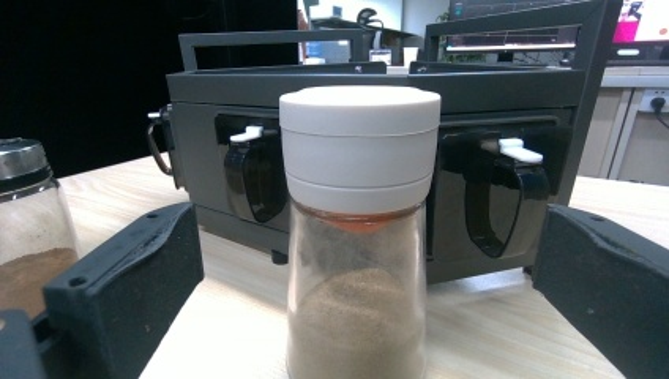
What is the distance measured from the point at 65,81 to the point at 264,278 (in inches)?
51.94

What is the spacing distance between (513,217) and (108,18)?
5.088ft

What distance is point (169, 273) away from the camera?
0.077m

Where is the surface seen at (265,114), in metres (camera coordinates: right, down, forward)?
(-0.045, -0.049, 0.225)

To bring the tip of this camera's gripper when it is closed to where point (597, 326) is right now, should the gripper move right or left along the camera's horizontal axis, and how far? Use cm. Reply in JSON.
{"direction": "right", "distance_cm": 4.8}

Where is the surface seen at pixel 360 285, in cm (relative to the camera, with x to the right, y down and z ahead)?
(1.0, 3.5, 12.6)

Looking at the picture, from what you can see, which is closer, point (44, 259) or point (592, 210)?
point (44, 259)

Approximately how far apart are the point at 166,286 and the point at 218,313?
16.0 centimetres

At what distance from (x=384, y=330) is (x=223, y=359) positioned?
0.103 m

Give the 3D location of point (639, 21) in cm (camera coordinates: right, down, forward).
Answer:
(135.5, -74.4, 151.5)

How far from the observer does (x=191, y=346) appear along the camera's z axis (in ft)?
0.637

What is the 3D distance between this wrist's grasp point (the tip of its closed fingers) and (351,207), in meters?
0.003

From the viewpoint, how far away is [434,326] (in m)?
0.207

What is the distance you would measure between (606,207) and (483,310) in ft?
0.781

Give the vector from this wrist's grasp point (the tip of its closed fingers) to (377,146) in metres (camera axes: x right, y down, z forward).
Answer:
(0.005, -0.020, -0.006)

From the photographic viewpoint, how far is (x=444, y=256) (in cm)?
21.0

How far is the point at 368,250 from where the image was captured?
12.2 cm

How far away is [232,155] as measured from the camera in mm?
219

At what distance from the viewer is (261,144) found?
218 mm

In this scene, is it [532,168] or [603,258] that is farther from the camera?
[532,168]

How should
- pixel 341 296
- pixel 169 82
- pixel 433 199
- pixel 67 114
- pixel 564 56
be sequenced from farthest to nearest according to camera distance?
pixel 564 56, pixel 67 114, pixel 169 82, pixel 433 199, pixel 341 296

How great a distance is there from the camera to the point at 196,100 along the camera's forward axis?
0.259 m

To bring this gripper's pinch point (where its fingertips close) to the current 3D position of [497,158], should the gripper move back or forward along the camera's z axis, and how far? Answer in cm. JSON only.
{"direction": "forward", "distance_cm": 6.6}

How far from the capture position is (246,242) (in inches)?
11.96

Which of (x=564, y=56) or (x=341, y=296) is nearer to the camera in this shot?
(x=341, y=296)

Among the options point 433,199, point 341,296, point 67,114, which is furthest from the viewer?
point 67,114

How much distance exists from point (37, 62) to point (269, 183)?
130.8cm
